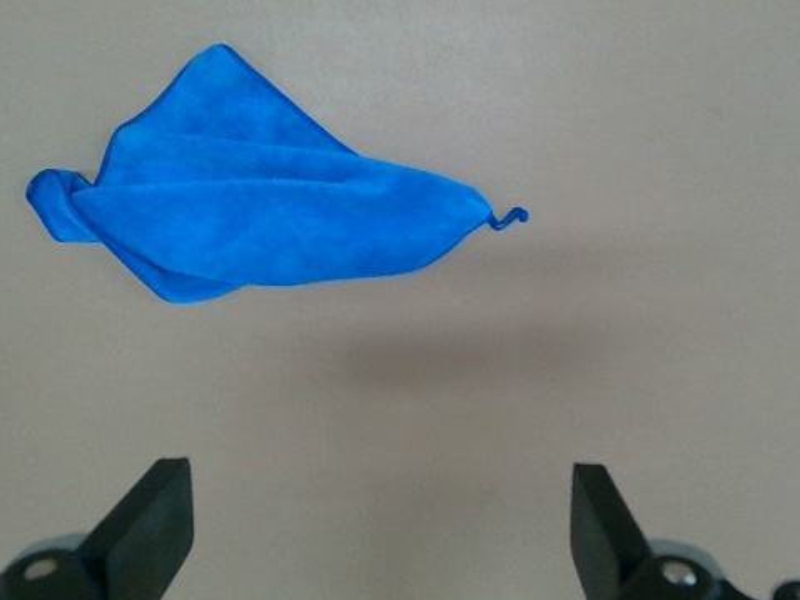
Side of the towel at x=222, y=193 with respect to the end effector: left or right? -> For the towel at x=222, y=193, it's left.
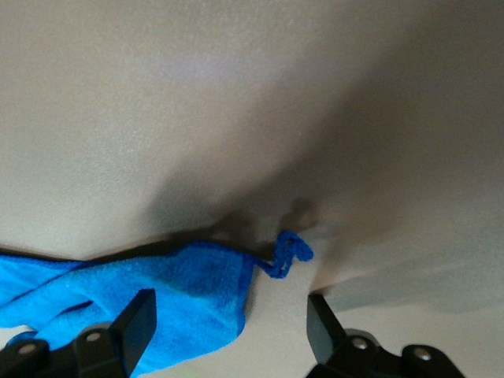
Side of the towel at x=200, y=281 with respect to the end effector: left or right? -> For the towel at x=200, y=281, it's left.
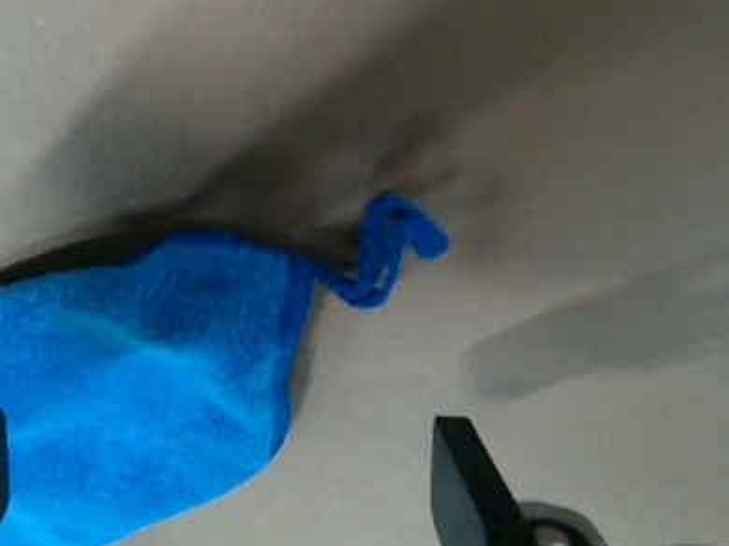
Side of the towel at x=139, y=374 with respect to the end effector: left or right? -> For the towel at x=139, y=374, it's left.
